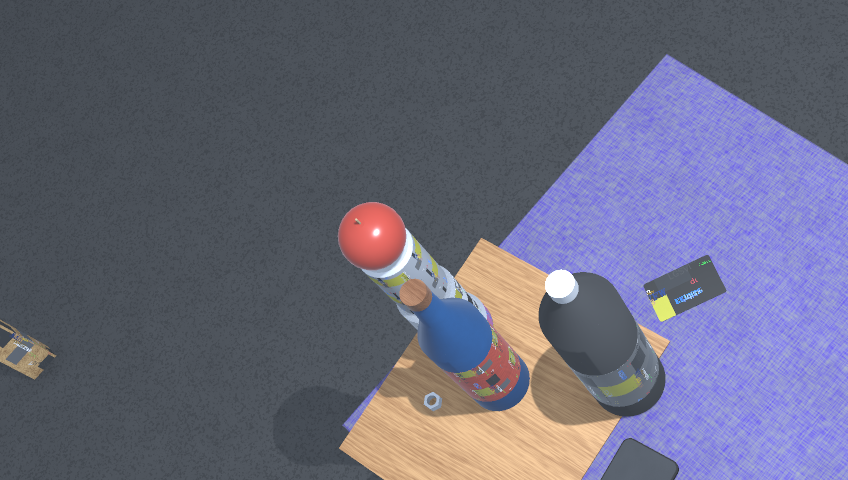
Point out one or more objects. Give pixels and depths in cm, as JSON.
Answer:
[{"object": "card", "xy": [684, 288], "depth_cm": 162.2}]

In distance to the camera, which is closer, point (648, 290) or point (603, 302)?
point (603, 302)

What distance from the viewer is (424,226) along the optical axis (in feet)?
8.455

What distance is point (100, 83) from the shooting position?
3.015m

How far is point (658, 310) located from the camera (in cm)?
162.3

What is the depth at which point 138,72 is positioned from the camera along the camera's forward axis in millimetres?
2988

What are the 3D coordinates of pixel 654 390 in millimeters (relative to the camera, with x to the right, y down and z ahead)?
(263, 172, 1551)

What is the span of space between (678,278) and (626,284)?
0.063 metres

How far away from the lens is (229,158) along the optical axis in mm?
2805

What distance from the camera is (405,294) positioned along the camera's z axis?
1401mm

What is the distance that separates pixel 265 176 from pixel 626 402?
4.505 ft

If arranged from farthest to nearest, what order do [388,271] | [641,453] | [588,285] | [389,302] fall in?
1. [389,302]
2. [641,453]
3. [388,271]
4. [588,285]

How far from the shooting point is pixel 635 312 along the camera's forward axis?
1633 millimetres

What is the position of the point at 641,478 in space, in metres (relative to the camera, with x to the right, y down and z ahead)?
(0.247, 0.270, 1.542)

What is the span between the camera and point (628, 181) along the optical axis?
1.706 m

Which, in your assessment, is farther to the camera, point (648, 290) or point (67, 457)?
point (67, 457)

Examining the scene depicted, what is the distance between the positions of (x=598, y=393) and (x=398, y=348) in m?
1.007

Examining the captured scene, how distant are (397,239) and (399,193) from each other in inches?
47.59
